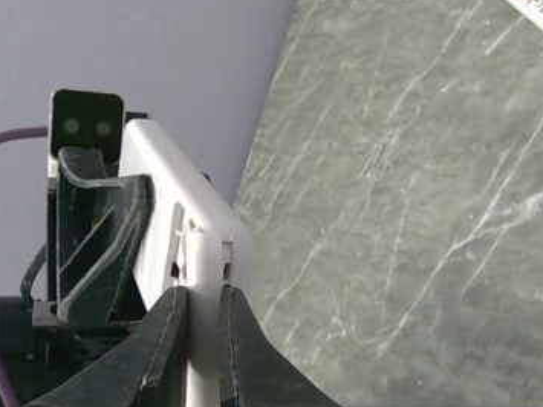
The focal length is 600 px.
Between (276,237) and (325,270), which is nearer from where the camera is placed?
(325,270)

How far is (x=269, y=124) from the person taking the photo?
2.346ft

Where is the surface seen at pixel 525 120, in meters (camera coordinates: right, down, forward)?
(0.173, -0.057, 0.426)

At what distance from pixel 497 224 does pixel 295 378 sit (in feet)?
1.209

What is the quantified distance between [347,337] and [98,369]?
0.447m

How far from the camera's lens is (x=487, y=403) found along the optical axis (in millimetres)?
394

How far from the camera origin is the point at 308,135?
0.643 m

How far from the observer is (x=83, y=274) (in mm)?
257

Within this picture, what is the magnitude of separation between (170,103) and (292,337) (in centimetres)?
31.8

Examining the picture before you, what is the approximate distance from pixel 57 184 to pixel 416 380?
295 millimetres

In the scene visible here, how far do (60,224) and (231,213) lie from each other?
0.454 feet

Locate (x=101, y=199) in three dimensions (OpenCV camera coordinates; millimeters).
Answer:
(-76, -2, 265)

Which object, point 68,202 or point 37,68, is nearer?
point 68,202

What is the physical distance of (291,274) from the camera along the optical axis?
0.607 m

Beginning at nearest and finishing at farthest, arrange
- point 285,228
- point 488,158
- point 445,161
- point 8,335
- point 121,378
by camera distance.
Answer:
point 121,378 → point 8,335 → point 488,158 → point 445,161 → point 285,228

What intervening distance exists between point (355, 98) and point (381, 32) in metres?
0.065

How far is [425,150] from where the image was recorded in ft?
1.625

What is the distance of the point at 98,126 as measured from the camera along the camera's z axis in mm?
341

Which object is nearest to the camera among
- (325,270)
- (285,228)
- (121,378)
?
(121,378)

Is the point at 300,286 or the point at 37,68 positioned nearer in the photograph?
the point at 300,286

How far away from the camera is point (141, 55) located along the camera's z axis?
0.691 metres

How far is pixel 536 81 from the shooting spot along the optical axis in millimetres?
426

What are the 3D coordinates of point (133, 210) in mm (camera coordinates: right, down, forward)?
(-48, 2, 208)
